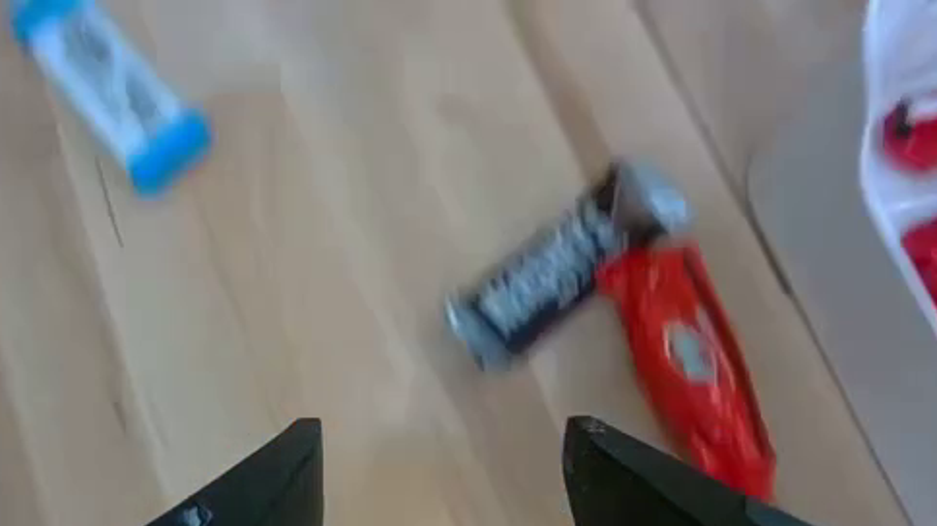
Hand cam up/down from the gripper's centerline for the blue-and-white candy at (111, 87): up
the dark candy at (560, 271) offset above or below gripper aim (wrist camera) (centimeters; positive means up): 0.4
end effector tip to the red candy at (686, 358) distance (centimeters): 11.1
